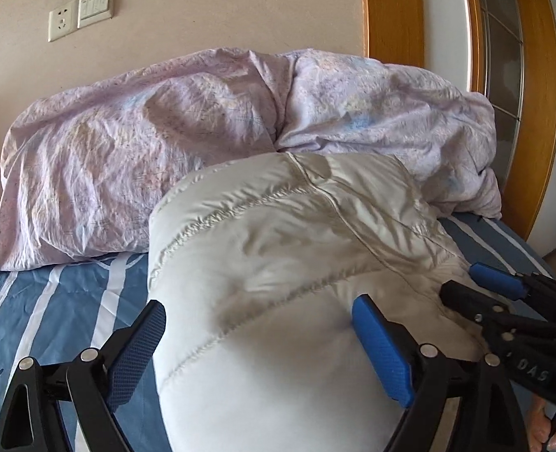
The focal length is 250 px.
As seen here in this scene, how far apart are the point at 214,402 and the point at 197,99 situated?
37.0 cm

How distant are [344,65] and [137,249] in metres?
0.439

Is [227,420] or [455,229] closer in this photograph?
[227,420]

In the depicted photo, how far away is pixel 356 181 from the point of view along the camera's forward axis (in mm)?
224

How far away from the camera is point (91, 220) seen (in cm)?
29.1

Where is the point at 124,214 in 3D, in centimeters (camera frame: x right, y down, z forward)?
(-20.8, -1.7, 30.1)

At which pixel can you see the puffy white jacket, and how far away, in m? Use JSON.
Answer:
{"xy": [282, 293], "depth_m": 0.136}

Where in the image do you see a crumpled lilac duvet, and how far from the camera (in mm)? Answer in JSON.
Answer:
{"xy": [220, 140], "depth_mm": 359}

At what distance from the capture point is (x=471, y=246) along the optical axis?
0.393 m

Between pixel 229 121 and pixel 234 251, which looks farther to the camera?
pixel 229 121

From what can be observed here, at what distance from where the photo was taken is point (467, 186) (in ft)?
1.436

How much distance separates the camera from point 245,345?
0.113 metres

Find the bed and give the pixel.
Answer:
(35, 313)

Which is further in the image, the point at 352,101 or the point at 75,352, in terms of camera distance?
the point at 352,101

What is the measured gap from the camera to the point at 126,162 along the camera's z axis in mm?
298

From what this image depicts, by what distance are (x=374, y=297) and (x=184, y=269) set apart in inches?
4.73

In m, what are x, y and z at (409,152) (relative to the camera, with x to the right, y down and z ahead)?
(0.229, -0.127, 0.387)

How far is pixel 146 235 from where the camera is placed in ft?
1.052

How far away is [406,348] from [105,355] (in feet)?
0.345

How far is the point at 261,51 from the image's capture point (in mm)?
405
